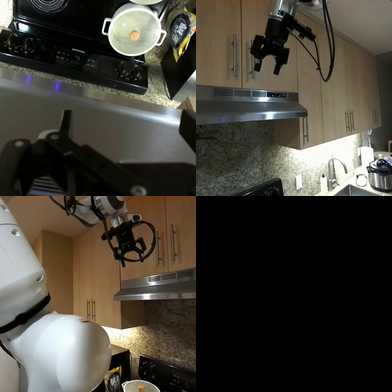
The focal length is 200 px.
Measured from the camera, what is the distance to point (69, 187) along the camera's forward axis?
0.099 meters

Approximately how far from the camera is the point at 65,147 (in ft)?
0.343

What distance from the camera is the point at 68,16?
92.8 centimetres

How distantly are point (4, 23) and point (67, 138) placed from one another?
1098mm

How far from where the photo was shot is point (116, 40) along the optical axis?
93.2 centimetres

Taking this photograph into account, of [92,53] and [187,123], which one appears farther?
[92,53]

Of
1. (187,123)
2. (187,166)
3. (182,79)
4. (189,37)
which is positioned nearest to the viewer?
(187,166)

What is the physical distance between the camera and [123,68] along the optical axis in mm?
1001

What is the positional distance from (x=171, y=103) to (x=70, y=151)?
1.002m

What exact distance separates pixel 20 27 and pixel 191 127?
100.1 cm

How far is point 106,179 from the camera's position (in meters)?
0.077

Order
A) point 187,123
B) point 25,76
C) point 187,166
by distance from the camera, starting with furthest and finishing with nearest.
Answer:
point 25,76 > point 187,123 > point 187,166

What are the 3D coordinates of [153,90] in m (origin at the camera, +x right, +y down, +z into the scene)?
(0.282, -0.036, 1.039)

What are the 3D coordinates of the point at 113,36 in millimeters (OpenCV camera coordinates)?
(72, -281, 916)

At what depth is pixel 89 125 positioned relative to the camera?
371 mm

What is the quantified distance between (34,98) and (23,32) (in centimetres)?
75.5

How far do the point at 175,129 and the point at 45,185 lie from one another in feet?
0.873

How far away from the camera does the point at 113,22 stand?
85.5 cm

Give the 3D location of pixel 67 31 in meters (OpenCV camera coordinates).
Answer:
(-0.152, -0.328, 0.979)

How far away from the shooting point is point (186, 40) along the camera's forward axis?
851 millimetres

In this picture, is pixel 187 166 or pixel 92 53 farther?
pixel 92 53

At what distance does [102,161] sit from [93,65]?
2.934 feet

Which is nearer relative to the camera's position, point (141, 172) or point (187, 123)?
point (141, 172)
